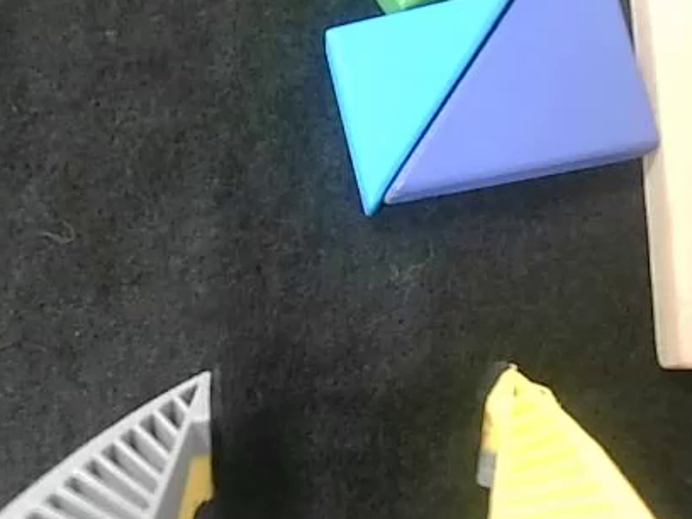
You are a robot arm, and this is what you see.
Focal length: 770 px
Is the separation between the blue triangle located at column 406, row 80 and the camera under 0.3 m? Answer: yes
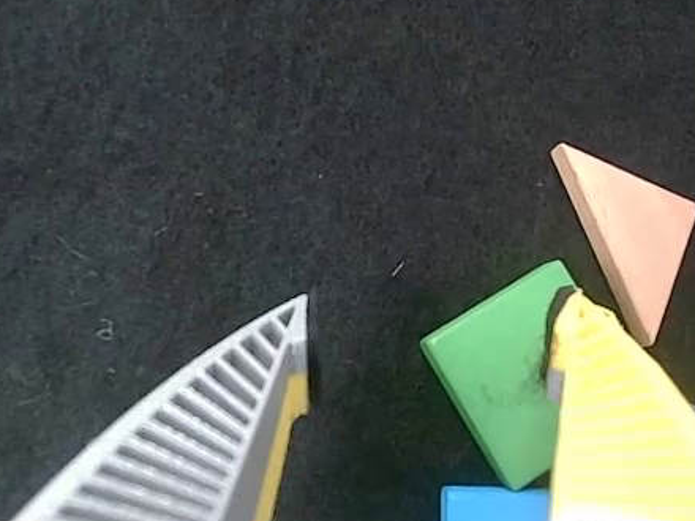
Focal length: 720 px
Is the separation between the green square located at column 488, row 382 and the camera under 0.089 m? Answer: no
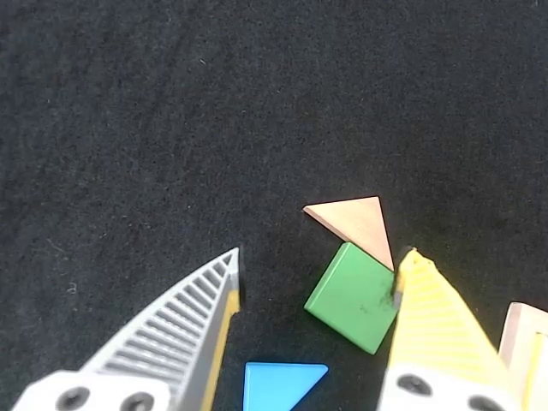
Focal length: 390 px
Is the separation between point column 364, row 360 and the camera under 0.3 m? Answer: yes
